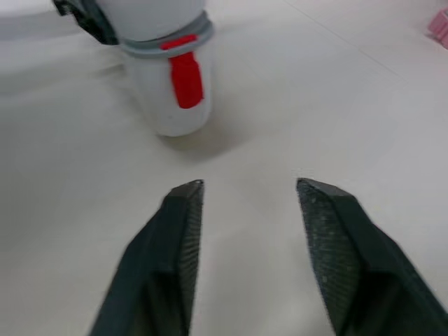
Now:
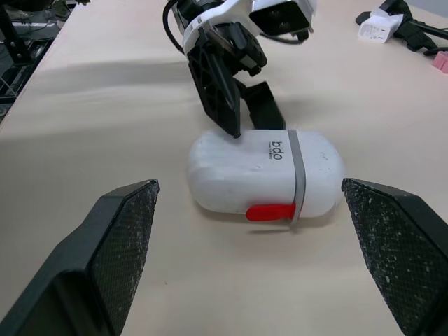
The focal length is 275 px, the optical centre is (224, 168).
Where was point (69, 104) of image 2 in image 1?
out of view
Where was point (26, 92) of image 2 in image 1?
out of view
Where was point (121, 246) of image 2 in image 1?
on the gripper
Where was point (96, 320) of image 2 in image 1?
on the gripper
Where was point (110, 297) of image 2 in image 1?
on the gripper
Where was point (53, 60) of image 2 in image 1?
out of view
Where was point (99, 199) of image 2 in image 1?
on the gripper
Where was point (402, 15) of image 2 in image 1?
out of view
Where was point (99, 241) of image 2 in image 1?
on the gripper
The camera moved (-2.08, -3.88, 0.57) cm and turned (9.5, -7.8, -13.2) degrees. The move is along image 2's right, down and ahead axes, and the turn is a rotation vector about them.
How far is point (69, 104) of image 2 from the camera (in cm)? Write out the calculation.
Match in image 1: out of view, so can't triangulate
Estimated depth ≈ 31.2 cm
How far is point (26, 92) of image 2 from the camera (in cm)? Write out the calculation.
Match in image 1: out of view, so can't triangulate
Estimated depth ≈ 33.4 cm
